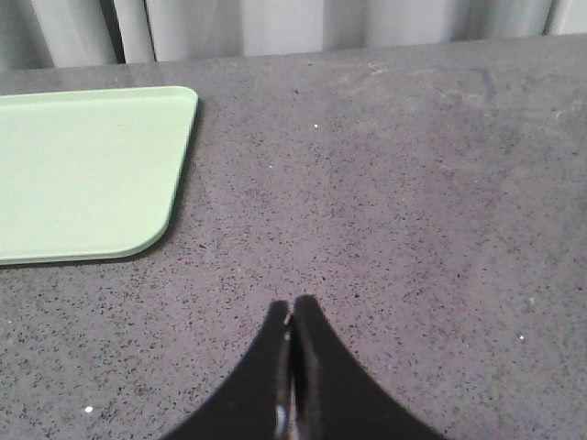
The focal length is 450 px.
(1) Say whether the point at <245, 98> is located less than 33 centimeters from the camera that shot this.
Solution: No.
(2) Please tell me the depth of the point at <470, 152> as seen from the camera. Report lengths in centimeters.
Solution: Approximately 42.3 centimeters.
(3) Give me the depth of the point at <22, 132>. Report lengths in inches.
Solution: Approximately 19.1 inches.
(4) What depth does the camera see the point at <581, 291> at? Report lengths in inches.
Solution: Approximately 11.9 inches.
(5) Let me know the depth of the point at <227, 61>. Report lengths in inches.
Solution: Approximately 24.0 inches.
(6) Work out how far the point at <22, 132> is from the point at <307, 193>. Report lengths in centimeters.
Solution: Approximately 32.2 centimeters.
